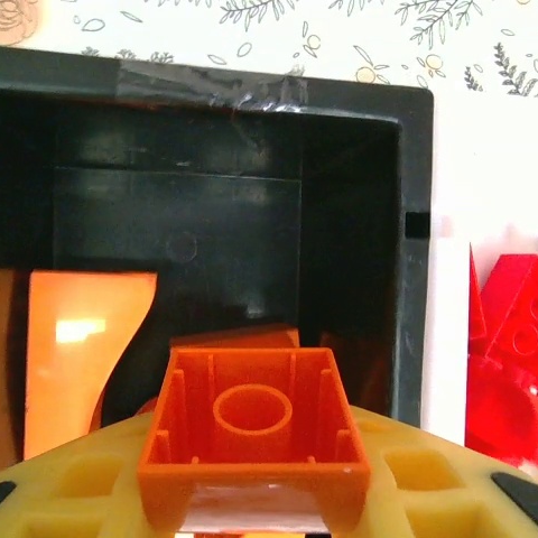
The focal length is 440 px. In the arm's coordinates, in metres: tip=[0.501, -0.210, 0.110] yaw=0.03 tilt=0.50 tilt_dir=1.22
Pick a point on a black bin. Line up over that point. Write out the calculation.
Black bin: at (173, 235)
Where the gripper would land: (252, 429)
Error right in the picture ≈ -0.014 m
Error up in the picture ≈ 0.049 m
Picture right, in the arm's axes = (cos(yaw), sin(yaw)) = (cos(0.03), sin(0.03)) = (1.000, 0.030)
Picture up, in the arm's axes = (-sin(yaw), cos(yaw)) = (-0.030, 1.000)
Move = error right × picture right + error up × picture up = -0.014 × (1.000, 0.030) + 0.049 × (-0.030, 1.000) = (-0.015, 0.049) m
Goal = tip + move = (0.501, -0.210) + (-0.015, 0.049) = (0.486, -0.161) m
Length of the move = √((-0.015)² + 0.049²) = 0.051 m
Lined up before moving (within 0.02 m)? 0.051 ≥ 0.02, so no
